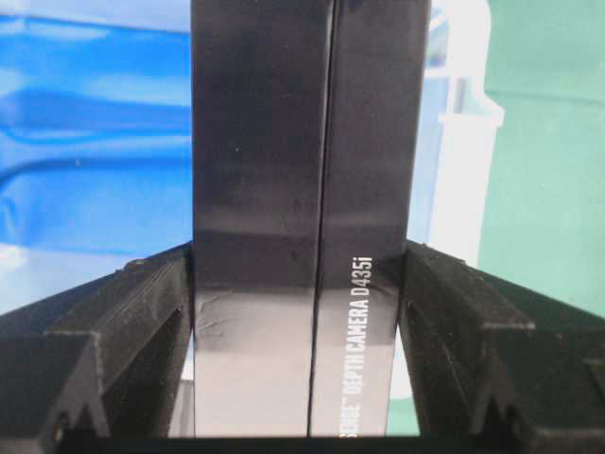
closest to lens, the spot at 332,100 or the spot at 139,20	the spot at 332,100
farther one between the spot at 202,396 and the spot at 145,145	the spot at 145,145
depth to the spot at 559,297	18 inches
